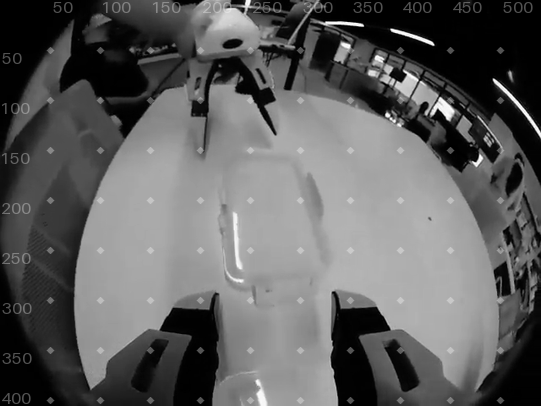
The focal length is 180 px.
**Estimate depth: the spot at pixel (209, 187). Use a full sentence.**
From where the picture was taken, the spot at pixel (209, 187) is about 20.6 cm away.

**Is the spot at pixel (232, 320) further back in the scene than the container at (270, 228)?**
No.

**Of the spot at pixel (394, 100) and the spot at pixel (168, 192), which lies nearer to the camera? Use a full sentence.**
In the comparison between the spot at pixel (394, 100) and the spot at pixel (168, 192), the closer to the camera is the spot at pixel (168, 192).

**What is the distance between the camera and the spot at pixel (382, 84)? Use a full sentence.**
The distance from the camera to the spot at pixel (382, 84) is 301.7 cm.

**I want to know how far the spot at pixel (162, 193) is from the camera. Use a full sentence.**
Measured from the camera, the spot at pixel (162, 193) is 18.7 cm away.

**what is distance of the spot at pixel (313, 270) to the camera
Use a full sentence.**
In this image, the depth of the spot at pixel (313, 270) is roughly 17.1 cm.

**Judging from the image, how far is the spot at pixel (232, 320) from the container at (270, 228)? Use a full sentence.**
Taking depth into account, the spot at pixel (232, 320) and the container at (270, 228) are 10.1 cm apart.

